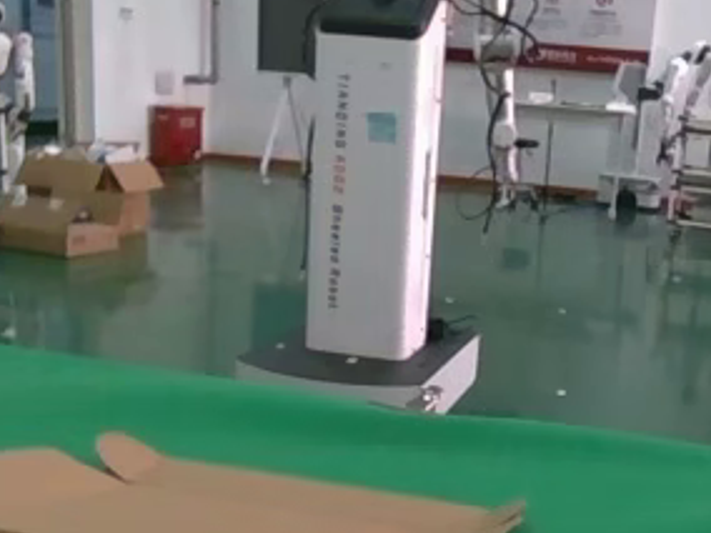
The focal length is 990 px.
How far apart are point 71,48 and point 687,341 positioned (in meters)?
4.571

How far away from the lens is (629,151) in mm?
6372

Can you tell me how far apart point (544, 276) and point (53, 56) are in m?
3.663

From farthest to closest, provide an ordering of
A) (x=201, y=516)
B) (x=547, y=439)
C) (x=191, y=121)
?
(x=191, y=121)
(x=547, y=439)
(x=201, y=516)

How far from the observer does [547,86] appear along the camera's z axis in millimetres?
6659

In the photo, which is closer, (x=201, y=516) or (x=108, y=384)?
(x=201, y=516)

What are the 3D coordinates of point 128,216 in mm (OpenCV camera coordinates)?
(-1157, -249, 5455)

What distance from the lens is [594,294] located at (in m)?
4.562

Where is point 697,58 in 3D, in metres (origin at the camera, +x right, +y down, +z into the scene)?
(2.152, -1.323, 6.057)

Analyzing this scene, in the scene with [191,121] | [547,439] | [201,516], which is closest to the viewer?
[201,516]

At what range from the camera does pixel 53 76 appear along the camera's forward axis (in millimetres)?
6767

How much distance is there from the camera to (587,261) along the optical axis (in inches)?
203.47

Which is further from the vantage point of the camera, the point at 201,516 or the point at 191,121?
the point at 191,121

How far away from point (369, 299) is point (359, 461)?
1899 mm

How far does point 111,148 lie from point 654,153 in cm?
332.2

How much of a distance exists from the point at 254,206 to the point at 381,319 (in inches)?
147.16

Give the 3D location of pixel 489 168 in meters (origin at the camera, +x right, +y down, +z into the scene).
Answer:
(0.862, -0.620, 6.292)

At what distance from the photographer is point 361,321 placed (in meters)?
2.658

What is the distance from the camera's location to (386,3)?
2.566 m

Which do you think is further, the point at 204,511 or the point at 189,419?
the point at 189,419

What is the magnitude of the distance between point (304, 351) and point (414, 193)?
0.518 meters

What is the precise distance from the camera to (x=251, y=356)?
2.662m

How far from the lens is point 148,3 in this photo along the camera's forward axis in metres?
7.120
